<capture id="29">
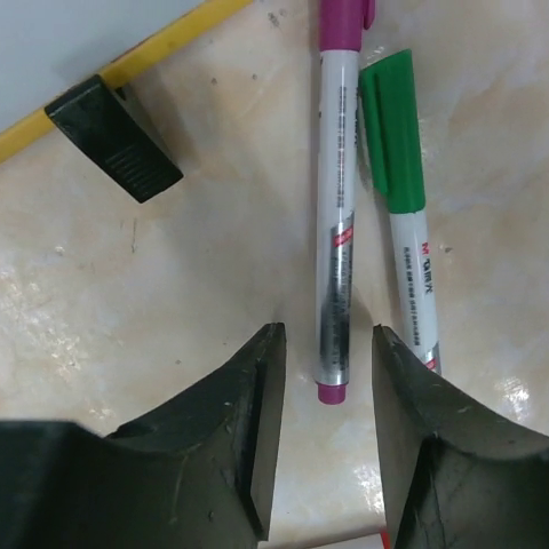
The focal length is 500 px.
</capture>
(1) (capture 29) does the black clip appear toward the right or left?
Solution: left
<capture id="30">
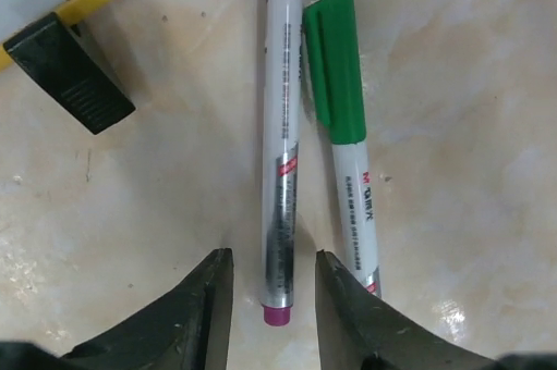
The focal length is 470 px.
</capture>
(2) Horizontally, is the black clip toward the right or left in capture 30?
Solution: left
